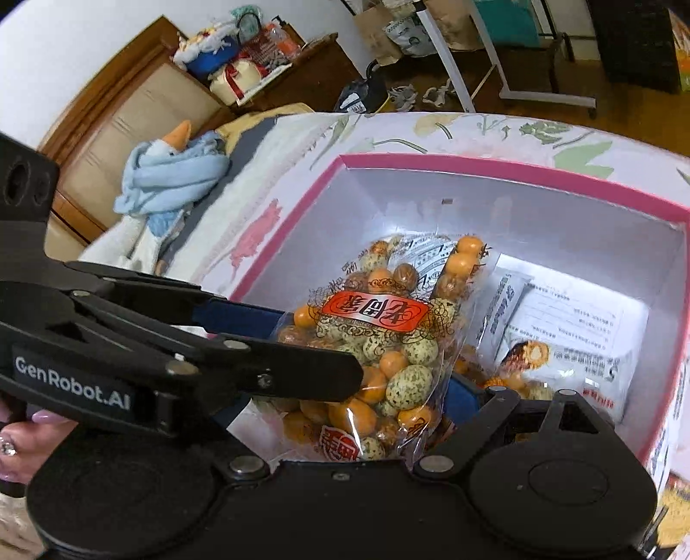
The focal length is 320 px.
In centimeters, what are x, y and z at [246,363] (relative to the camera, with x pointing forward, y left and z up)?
(9.5, 2.9, -2.0)

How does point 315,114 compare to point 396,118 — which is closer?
point 396,118

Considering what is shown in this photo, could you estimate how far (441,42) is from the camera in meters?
0.609

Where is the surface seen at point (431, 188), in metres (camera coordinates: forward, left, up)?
(0.238, -0.073, 0.089)

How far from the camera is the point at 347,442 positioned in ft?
0.364

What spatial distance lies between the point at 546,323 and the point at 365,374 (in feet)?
0.555

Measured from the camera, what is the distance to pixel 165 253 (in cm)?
77.4

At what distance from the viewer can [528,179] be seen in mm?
162

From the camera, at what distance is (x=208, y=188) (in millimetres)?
782

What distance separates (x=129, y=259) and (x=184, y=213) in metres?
0.226

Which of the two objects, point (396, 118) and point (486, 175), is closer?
point (486, 175)

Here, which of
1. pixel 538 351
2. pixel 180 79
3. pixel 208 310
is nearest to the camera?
pixel 208 310

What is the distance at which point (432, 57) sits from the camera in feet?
3.818

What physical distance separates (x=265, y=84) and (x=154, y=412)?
111.3 cm

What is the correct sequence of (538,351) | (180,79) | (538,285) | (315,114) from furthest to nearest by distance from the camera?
(180,79) > (315,114) > (538,285) > (538,351)

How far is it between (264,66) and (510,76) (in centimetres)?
94.9

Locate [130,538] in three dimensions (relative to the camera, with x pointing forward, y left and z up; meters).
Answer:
(0.031, 0.032, -0.037)

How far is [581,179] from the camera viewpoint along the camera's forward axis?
13.1 cm

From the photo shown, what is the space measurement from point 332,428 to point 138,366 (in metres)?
0.077

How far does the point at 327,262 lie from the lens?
1.049 ft

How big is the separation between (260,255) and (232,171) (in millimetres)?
635

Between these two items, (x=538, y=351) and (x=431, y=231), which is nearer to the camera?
(x=538, y=351)

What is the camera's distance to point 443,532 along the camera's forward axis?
0.126 ft
